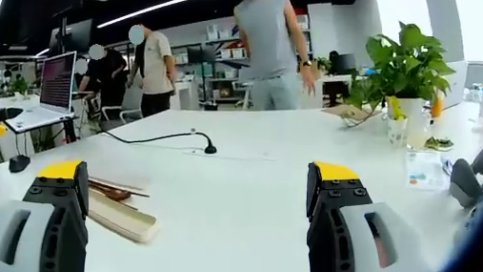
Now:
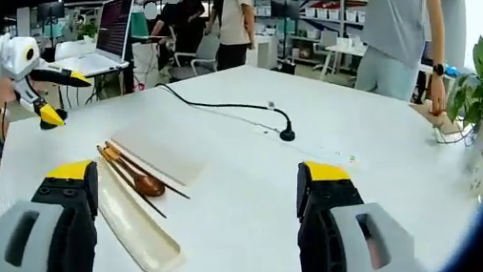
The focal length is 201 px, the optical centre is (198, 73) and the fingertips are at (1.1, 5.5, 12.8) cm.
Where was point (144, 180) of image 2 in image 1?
[113, 190]
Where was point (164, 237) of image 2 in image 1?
[140, 219]
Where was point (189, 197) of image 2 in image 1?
[148, 195]
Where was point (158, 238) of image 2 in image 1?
[136, 220]
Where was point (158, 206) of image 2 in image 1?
[128, 204]
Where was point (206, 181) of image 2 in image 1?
[156, 187]
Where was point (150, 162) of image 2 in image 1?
[112, 181]
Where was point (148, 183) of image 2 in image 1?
[116, 191]
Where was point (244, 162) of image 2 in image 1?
[180, 171]
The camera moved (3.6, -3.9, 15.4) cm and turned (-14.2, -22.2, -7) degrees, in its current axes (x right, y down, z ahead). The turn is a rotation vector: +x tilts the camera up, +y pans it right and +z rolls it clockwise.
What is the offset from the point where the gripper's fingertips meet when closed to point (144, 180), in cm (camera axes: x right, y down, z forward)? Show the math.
Match in image 1: (113, 190)
Lens distortion: too large to triangulate
Estimated depth ≈ 28.0 cm
Right of the camera ≈ -8.7 cm
Down from the camera ≈ 17.1 cm
Offset = (right, down, depth) − fingertips = (-8.7, 17.1, 28.0) − (1.1, 5.5, 12.8) = (-9.8, 11.6, 15.2) cm
Between the fingers? no
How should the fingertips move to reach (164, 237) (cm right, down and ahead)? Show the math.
Match in image 1: (140, 219)
Lens distortion: too large to triangulate
Estimated depth ≈ 18.9 cm
Right of the camera ≈ -4.4 cm
Down from the camera ≈ 20.7 cm
Offset = (right, down, depth) − fingertips = (-4.4, 20.7, 18.9) − (1.1, 5.5, 12.8) = (-5.5, 15.2, 6.1) cm
Between the fingers? no
